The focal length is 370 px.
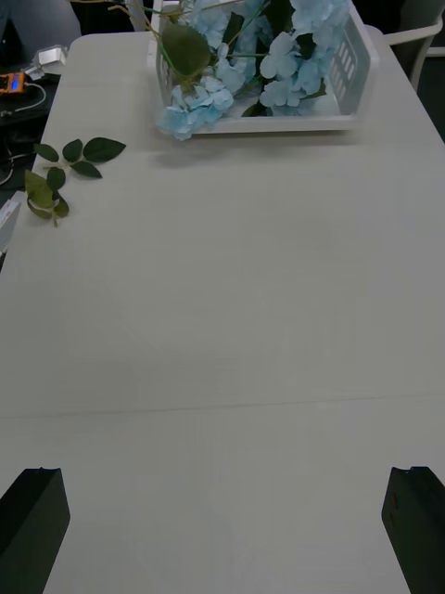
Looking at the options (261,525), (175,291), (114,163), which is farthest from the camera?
(114,163)

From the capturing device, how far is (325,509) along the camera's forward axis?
0.363m

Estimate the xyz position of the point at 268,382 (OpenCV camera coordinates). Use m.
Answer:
(0.060, 0.100, 0.430)

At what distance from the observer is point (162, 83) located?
0.619 metres

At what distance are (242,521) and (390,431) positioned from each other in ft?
0.614

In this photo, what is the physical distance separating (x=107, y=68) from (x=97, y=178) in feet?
1.158

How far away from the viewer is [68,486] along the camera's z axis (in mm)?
376

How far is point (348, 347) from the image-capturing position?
17.77 inches

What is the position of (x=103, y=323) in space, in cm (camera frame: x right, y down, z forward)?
(-14.8, 3.3, 47.2)

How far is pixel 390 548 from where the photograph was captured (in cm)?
34.6

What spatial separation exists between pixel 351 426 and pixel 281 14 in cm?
67.7

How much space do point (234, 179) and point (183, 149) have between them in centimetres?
11.8

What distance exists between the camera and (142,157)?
636 mm

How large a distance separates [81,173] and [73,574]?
0.554 metres

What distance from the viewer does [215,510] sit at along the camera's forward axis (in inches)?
14.33

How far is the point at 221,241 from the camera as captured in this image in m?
0.538

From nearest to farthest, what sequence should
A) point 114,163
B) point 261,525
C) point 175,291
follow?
1. point 261,525
2. point 175,291
3. point 114,163

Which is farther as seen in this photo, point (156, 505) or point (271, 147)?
point (271, 147)

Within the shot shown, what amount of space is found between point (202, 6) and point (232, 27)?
61mm

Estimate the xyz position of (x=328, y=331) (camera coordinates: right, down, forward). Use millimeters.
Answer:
(141, 43, 462)

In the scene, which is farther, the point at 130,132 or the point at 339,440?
the point at 130,132

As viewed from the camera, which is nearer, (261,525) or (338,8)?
(261,525)

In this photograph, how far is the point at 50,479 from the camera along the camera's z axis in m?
0.099
